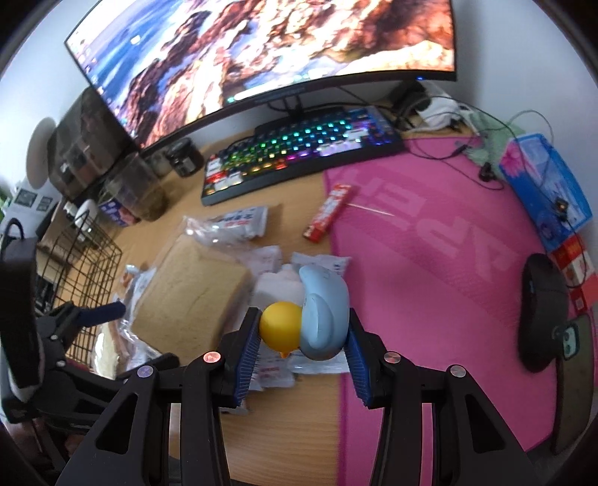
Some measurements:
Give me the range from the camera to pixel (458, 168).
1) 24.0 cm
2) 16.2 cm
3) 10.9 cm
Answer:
1
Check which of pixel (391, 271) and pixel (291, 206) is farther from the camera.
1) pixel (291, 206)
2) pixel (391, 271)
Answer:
1
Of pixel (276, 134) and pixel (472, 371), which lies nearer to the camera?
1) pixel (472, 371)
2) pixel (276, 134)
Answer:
1
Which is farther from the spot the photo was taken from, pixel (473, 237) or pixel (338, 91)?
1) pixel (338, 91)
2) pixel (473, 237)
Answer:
1
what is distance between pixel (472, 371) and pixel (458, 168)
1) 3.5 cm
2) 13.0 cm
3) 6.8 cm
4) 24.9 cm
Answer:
4
